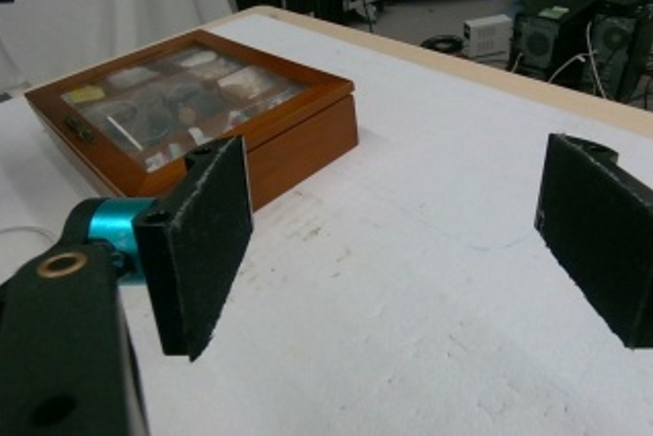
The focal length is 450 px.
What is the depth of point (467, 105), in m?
0.45
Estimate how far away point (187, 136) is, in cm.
34.9
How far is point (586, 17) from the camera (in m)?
1.56
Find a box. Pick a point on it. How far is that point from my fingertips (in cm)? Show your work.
Where the fingertips would meet: at (394, 214), depth ≈ 11.2 cm
Box: at (198, 89), depth ≈ 41.5 cm
Forward = object depth - fingertip depth = 41.5 - 11.2 = 30.3 cm
Right of the fingertips ≈ -15.9 cm
Down from the fingertips ≈ -9.8 cm
Total distance = sqrt(forward^2 + right^2 + down^2) = sqrt(30.3^2 + (-15.9)^2 + (-9.8)^2) = 35.6 cm
